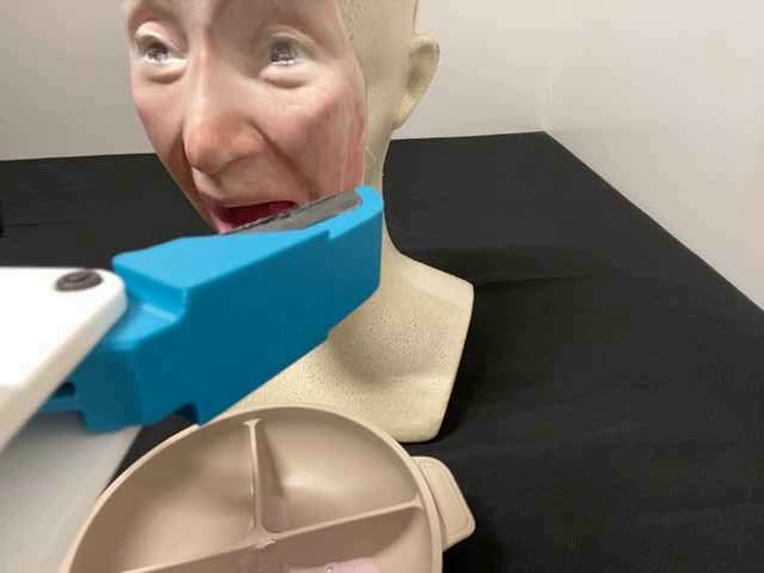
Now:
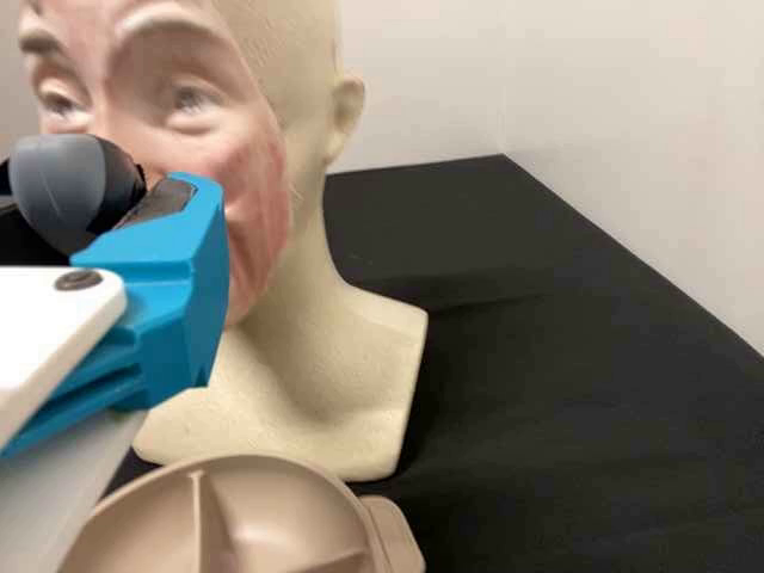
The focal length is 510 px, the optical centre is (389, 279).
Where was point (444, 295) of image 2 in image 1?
[487, 270]
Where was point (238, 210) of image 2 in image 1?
[319, 168]
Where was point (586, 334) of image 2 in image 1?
[628, 317]
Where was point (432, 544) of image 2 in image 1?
[475, 506]
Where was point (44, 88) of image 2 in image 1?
[141, 31]
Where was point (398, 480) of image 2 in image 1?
[442, 443]
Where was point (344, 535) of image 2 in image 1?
[396, 490]
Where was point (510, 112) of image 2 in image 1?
[554, 88]
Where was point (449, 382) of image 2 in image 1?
[489, 354]
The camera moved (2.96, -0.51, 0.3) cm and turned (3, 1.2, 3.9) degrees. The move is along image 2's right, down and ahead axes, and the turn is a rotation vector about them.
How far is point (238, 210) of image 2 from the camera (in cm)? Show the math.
Match in image 1: (319, 168)
Lens distortion: small
Without the rotation = (319, 168) rotated by (-3, -1.2, -3.9) degrees = (302, 201)
Shift in x = 302 - 238 = 64 px
Pixels from centre = 302 - 389 = -87 px
Depth = (focal length * move right - pixels from centre * move ahead) / shift = (510 * 2.96 - (-87) * 0.3) / 64 = (1509.6 - (-26.1)) / 64 = 1535.7 / 64 = 24.0 cm
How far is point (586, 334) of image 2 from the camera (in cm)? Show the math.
Match in image 1: (628, 317)
Lens distortion: small
Without the rotation = (628, 317) rotated by (-3, -1.2, -3.9) degrees = (619, 328)
Shift in x = 619 - 586 = 33 px
Pixels from centre = 619 - 389 = 230 px
Depth = (focal length * move right - pixels from centre * move ahead) / shift = (510 * 2.96 - 230 * 0.3) / 33 = (1509.6 - 69) / 33 = 1440.6 / 33 = 43.7 cm
